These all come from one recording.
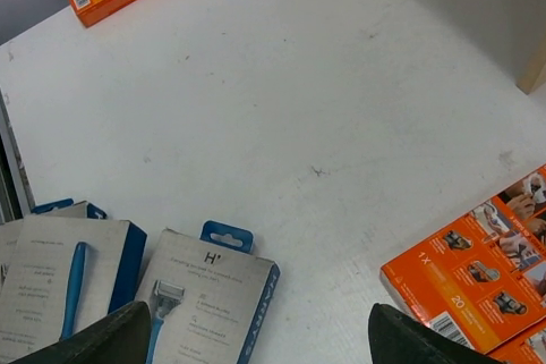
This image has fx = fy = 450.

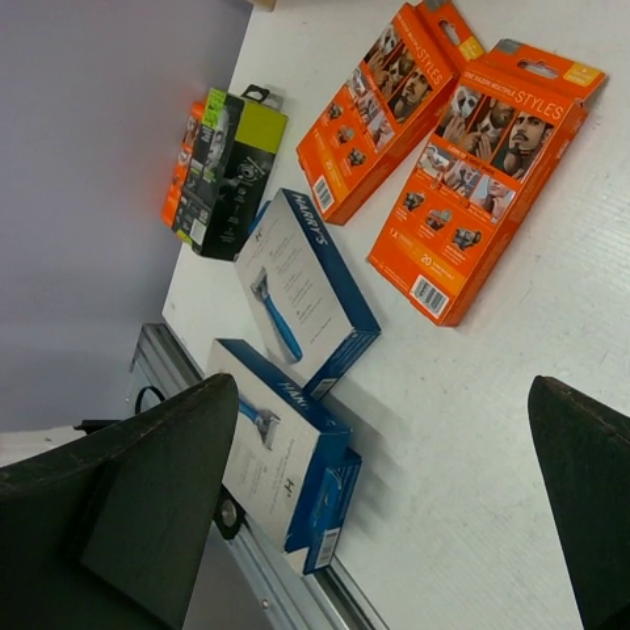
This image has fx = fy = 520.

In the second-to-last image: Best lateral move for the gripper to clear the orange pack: left.
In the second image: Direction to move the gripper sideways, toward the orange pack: right.
